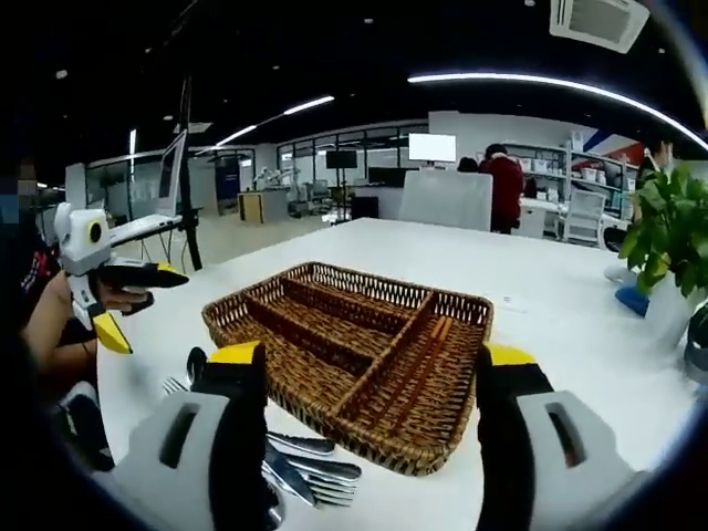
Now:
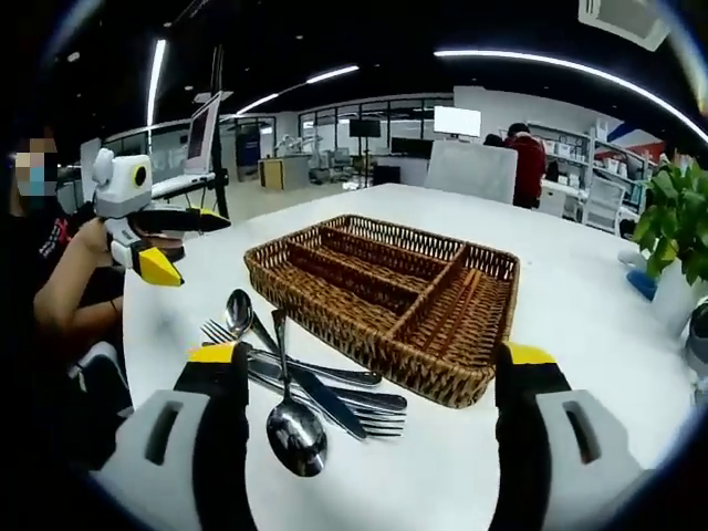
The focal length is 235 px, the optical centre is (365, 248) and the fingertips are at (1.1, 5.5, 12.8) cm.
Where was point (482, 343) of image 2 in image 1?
[449, 404]
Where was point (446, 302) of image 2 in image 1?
[410, 359]
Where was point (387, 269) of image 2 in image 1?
[349, 323]
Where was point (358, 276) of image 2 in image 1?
[313, 336]
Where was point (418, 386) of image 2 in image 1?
[372, 457]
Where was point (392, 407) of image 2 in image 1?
[345, 476]
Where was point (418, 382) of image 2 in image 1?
[370, 454]
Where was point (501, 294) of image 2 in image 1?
[474, 343]
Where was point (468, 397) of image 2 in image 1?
[426, 468]
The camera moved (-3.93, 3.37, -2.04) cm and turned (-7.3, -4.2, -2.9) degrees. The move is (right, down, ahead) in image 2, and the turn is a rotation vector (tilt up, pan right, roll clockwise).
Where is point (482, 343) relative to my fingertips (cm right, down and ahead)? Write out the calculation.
In image 1: (449, 404)
Lens distortion: too large to triangulate
Estimated depth ≈ 22.5 cm
Right of the camera ≈ 13.2 cm
Down from the camera ≈ 10.8 cm
Offset = (right, down, depth) − fingertips = (13.2, 10.8, 22.5) − (1.1, 5.5, 12.8) = (12.1, 5.3, 9.7) cm
Between the fingers? no
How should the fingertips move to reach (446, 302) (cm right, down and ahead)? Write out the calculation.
In image 1: (410, 359)
Lens distortion: too large to triangulate
Estimated depth ≈ 29.8 cm
Right of the camera ≈ 10.9 cm
Down from the camera ≈ 7.3 cm
Offset = (right, down, depth) − fingertips = (10.9, 7.3, 29.8) − (1.1, 5.5, 12.8) = (9.8, 1.8, 17.0) cm
Between the fingers? no
